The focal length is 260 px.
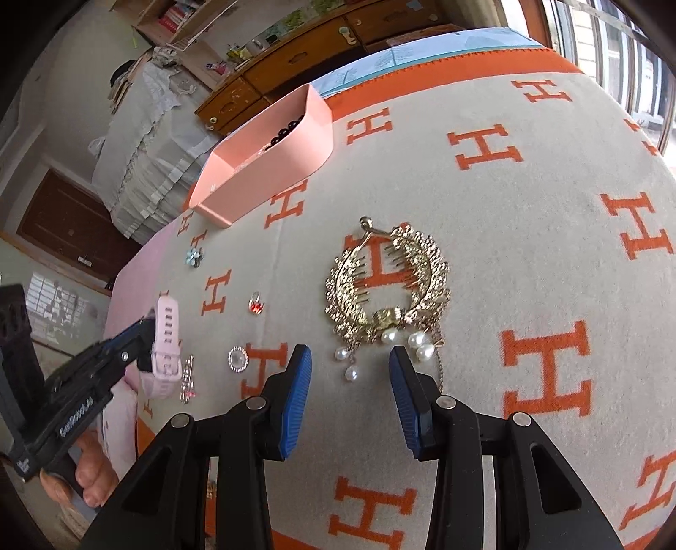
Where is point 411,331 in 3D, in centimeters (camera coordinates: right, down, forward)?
(3.2, 2.1, 12.8)

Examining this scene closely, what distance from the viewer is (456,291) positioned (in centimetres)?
12.5

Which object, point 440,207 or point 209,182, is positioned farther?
point 209,182

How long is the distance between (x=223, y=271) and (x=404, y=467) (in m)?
0.23

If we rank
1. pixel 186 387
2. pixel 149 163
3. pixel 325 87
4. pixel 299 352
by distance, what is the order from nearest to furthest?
pixel 299 352 → pixel 186 387 → pixel 325 87 → pixel 149 163

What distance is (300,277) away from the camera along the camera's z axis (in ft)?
0.60

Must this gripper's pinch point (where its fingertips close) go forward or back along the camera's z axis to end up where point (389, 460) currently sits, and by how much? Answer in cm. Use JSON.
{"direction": "back", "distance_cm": 1.9}

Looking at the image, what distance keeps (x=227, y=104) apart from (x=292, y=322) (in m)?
1.26

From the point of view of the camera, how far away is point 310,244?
189mm

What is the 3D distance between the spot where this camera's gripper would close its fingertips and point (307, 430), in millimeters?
55

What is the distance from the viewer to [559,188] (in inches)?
4.24

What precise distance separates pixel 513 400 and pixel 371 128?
237 mm

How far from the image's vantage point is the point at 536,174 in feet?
0.39

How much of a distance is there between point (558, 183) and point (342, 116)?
0.23 m

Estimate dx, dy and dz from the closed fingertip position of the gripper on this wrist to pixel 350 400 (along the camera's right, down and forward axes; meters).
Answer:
(-0.001, 0.024, 0.003)

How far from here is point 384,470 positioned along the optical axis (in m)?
0.11

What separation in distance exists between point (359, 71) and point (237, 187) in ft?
0.86

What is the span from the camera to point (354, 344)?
14.0cm

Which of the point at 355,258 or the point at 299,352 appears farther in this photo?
the point at 355,258

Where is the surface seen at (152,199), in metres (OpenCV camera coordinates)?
(-1.317, -0.604, 1.283)

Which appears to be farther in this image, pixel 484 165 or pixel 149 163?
pixel 149 163

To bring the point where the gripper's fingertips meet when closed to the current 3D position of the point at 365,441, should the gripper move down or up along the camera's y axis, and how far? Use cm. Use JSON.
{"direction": "down", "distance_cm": 4.3}

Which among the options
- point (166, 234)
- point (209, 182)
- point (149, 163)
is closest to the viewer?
point (209, 182)

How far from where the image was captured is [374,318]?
137 millimetres

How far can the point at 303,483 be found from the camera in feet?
0.41

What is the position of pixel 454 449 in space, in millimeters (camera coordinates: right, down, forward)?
(28, 43, 56)

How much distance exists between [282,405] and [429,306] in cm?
8.2
